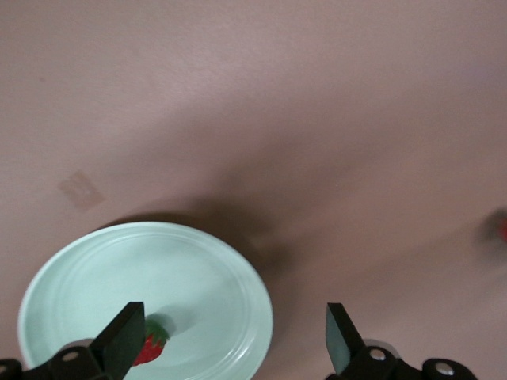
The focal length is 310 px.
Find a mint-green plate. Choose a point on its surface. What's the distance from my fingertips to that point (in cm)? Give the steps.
Where the fingertips would meet: pixel (236, 309), depth ≈ 16.4 cm
Mint-green plate: pixel (197, 261), depth ≈ 26.2 cm
Forward = object depth - fingertip depth = 26.2 - 16.4 = 9.8 cm
Right of the fingertips ≈ -3.9 cm
Down from the fingertips ≈ -0.4 cm
Distance = √(forward² + right² + down²) = √(9.8² + (-3.9)² + (-0.4)²) = 10.6 cm
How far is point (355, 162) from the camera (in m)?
0.27
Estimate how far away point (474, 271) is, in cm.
31.2
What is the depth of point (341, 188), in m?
0.27
